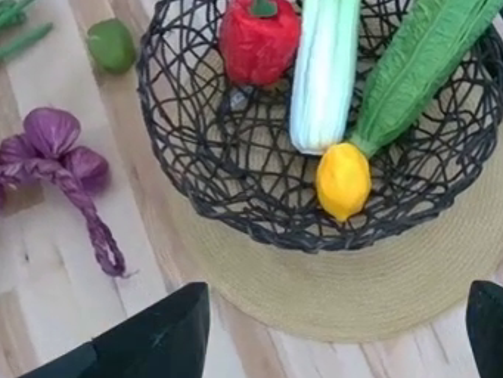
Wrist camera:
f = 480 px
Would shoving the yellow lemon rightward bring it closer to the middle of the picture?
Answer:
no
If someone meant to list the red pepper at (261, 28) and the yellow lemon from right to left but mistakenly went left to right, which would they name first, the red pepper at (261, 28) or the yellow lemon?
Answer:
the red pepper
